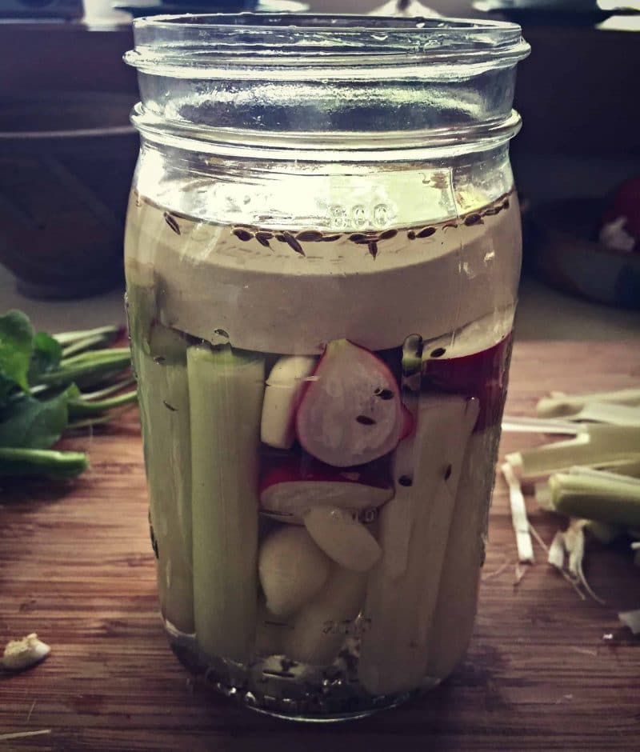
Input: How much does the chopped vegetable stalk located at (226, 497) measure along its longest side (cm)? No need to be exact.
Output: 7
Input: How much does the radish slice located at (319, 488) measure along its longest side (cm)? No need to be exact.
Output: 3
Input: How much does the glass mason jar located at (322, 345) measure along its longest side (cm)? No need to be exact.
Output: 16
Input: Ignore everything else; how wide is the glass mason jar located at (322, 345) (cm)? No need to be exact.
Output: 9
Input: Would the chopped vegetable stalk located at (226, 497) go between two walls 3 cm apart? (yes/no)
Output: Yes.
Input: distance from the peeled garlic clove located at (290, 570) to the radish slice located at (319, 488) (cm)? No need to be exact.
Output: 2
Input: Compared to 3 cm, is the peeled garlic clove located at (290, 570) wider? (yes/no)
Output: No.
